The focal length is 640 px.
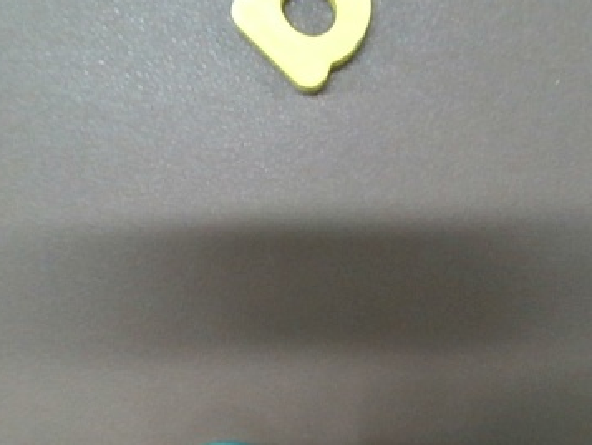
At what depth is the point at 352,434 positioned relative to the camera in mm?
151

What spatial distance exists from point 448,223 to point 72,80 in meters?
0.089

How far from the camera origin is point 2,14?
5.58 inches

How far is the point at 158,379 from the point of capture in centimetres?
15.0

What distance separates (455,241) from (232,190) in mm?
52

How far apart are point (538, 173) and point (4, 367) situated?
5.16 inches

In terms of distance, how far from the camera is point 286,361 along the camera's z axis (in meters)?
0.149

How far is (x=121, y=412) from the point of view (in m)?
0.150

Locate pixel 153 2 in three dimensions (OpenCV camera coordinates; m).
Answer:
(-0.031, -0.047, 0.141)

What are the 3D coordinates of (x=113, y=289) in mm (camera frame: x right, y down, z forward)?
(-42, 16, 148)

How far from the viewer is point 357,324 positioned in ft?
0.486

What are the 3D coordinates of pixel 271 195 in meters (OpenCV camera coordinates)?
(-0.006, -0.006, 0.145)

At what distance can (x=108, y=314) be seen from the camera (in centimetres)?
14.8

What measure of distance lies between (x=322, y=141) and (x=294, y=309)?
3.9 cm

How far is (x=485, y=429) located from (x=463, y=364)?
17mm

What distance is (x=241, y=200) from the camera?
0.145m

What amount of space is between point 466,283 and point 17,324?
105 millimetres

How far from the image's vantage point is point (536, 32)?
141 mm
